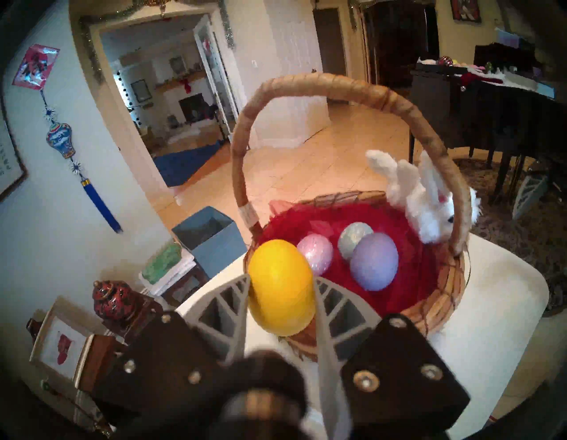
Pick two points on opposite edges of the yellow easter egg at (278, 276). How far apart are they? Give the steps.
True size ≈ 5.8 cm
Opposite edges: (274, 239), (285, 337)
Size in the image = √((285 − 274)² + (337 − 239)²) = 99 px
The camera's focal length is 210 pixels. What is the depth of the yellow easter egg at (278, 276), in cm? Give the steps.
Distance = focal length × true size / size in the image = 210 × 5.8 / 99 = 12.3 cm
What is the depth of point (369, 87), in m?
0.125
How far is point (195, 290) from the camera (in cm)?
132.0
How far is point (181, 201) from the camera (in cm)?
255.4
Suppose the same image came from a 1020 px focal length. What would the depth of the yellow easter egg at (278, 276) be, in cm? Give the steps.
Distance = focal length × true size / size in the image = 1020 × 5.8 / 99 = 59.8 cm
